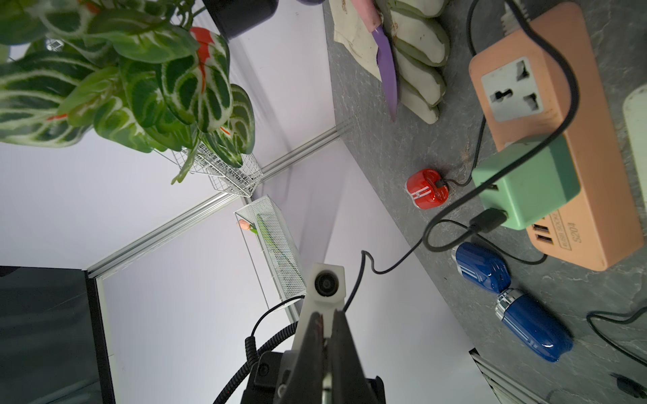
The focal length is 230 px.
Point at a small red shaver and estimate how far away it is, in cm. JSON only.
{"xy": [427, 189], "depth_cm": 32.2}
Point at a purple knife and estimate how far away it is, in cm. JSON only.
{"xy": [387, 66], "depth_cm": 29.7}
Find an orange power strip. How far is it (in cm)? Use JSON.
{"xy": [588, 135], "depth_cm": 13.4}
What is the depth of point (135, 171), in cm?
56.0
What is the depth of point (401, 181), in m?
0.469
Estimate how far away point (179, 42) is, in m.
0.128
